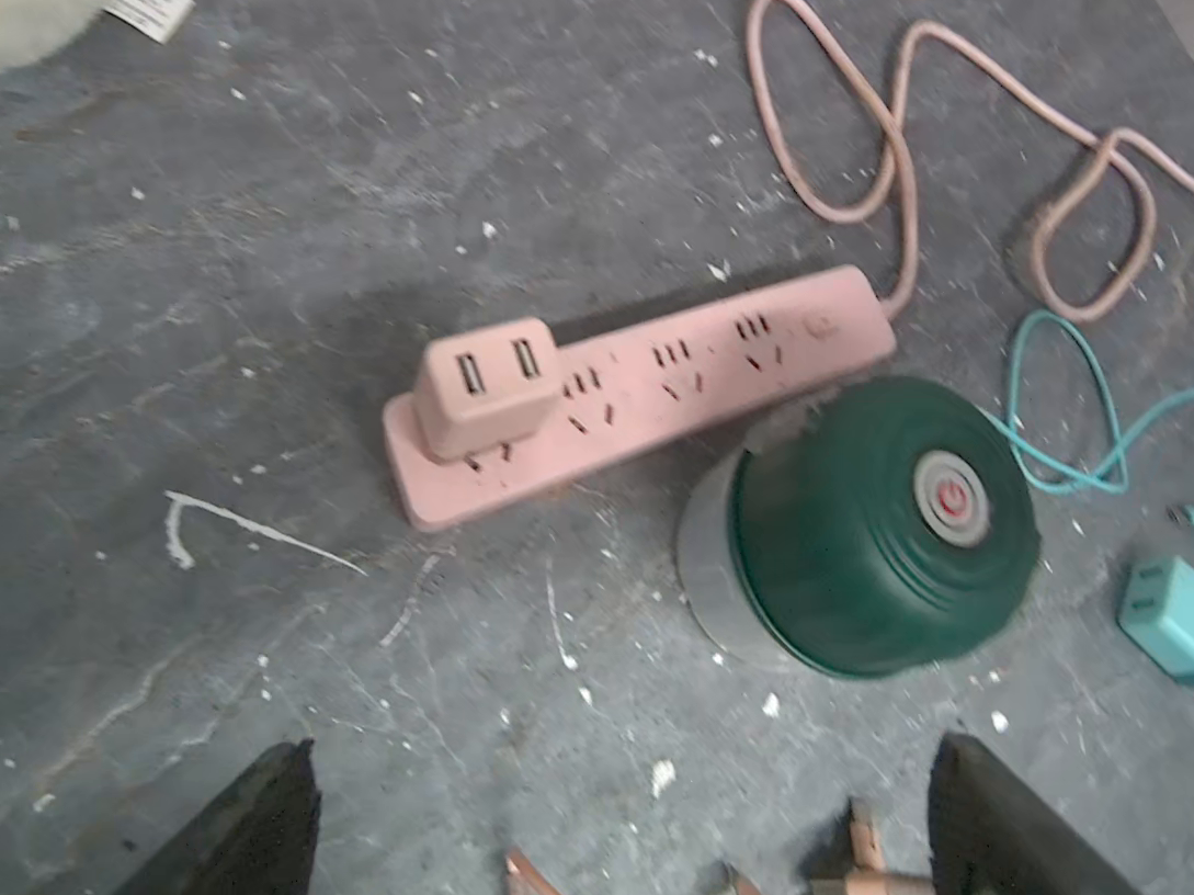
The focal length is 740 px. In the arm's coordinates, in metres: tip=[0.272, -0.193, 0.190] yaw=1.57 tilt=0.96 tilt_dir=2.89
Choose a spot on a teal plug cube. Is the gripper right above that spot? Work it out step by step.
Teal plug cube: at (1174, 610)
Where the gripper would land: (446, 766)
Offset right in the image ≈ 0.327 m
Offset up in the image ≈ 0.059 m
Image right, in the arm's axes = (cos(yaw), sin(yaw)) = (cos(1.57), sin(1.57)) = (0.001, 1.000)
Image up, in the arm's axes = (-sin(yaw), cos(yaw)) = (-1.000, 0.001)
Move = offset right × image right + offset up × image up = 0.327 × (0.001, 1.000) + 0.059 × (-1.000, 0.001) = (-0.059, 0.327) m
Target = tip + move = (0.272, -0.193) + (-0.059, 0.327) = (0.213, 0.134) m
Length of the move = √((-0.059)² + 0.327²) = 0.332 m
Lined up (within 0.02 m)? 0.332 ≥ 0.02, so no
